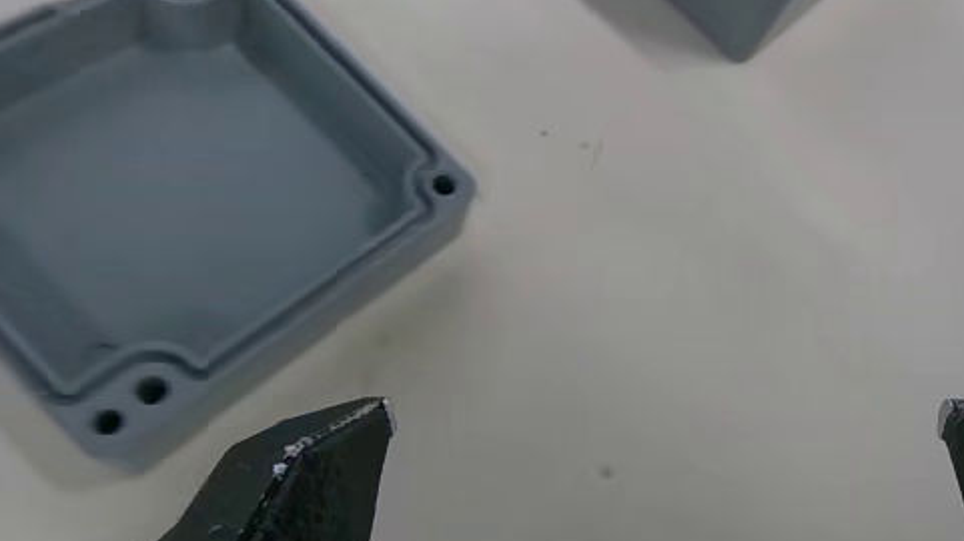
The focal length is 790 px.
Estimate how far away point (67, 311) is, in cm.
12.5
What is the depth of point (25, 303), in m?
0.123
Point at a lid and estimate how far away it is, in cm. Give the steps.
Location: (171, 295)
Edge pixels: (39, 10), (297, 352)
Size in pixels = sqrt((297 - 39)^2 + (352 - 10)^2) = 428 px
True size: about 7.4 cm
Depth = focal length * true size / size in pixels = 790 * 7.4 / 428 = 13.7 cm
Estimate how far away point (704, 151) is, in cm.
18.1
